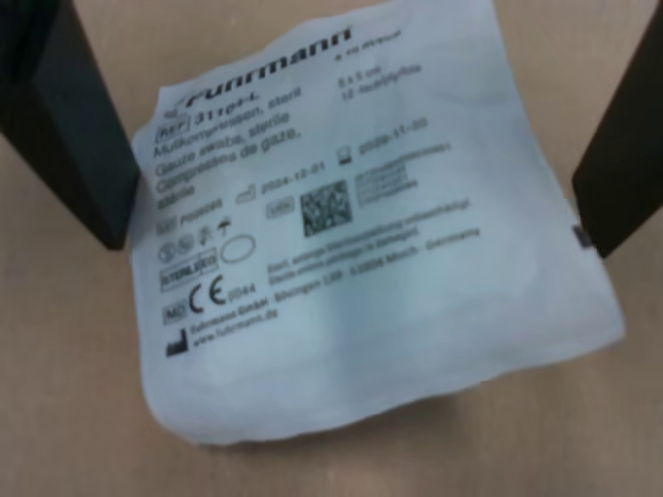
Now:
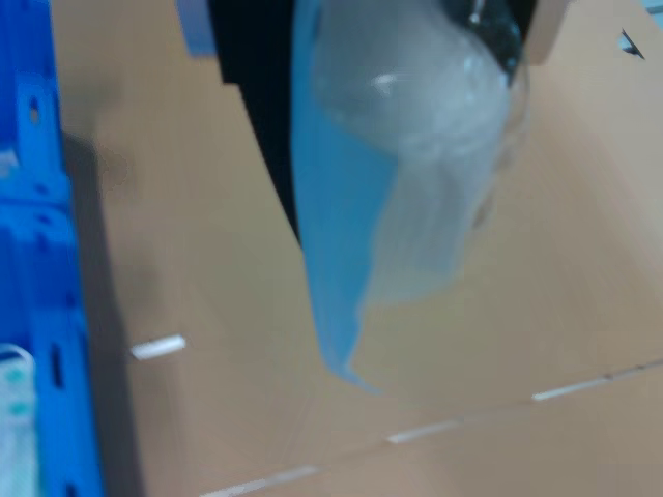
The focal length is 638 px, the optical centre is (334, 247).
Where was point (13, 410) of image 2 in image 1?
out of view
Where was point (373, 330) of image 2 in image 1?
out of view
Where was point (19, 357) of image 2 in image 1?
out of view
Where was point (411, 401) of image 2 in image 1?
out of view
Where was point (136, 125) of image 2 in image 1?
out of view
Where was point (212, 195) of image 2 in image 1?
out of view
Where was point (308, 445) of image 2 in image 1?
out of view
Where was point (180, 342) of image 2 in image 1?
out of view
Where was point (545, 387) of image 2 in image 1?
out of view
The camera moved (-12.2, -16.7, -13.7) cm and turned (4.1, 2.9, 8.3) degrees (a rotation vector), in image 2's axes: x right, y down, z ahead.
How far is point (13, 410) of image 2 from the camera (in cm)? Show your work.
Match in image 1: out of view, so can't triangulate
Estimated depth ~ 30.2 cm
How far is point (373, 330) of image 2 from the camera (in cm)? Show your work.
Match in image 1: out of view, so can't triangulate
Estimated depth ~ 35.7 cm
